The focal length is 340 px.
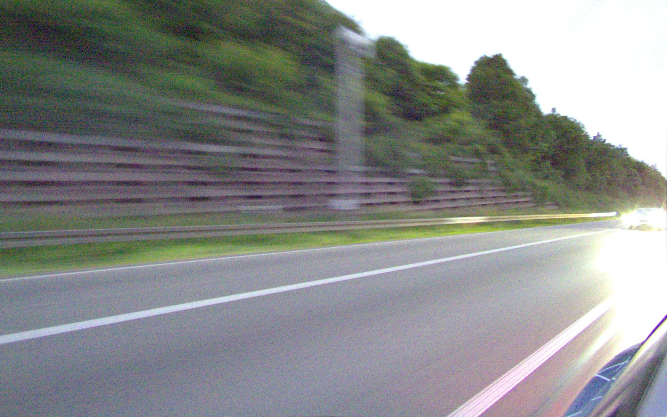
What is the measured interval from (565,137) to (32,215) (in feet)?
239

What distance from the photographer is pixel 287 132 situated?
16.9m

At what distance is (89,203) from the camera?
11.3 meters

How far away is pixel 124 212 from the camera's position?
11814mm

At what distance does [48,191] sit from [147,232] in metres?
4.43

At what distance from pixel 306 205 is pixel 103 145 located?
8563 millimetres

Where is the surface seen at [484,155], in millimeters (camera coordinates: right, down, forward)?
(13668, -4185, 30277)

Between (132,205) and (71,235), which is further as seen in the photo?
(132,205)

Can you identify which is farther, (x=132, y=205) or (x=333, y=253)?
(x=132, y=205)

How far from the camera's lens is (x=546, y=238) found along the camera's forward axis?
1492 centimetres

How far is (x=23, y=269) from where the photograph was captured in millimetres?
7038

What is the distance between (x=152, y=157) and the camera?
12.7m

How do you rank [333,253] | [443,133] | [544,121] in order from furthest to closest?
[544,121]
[443,133]
[333,253]

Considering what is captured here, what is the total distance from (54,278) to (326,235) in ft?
26.2

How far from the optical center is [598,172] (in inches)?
3010

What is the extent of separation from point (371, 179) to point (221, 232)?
11805 mm

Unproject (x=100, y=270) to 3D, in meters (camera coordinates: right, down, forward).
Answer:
(-4.87, 1.34, 7.33)

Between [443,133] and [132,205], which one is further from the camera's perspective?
[443,133]

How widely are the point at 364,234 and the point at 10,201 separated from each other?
11.6m

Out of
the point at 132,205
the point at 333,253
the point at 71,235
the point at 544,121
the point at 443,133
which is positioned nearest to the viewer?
the point at 71,235

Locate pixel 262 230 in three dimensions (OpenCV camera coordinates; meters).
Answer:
(-2.11, 0.80, 10.96)

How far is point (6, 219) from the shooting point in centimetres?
877

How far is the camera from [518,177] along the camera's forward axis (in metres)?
33.8
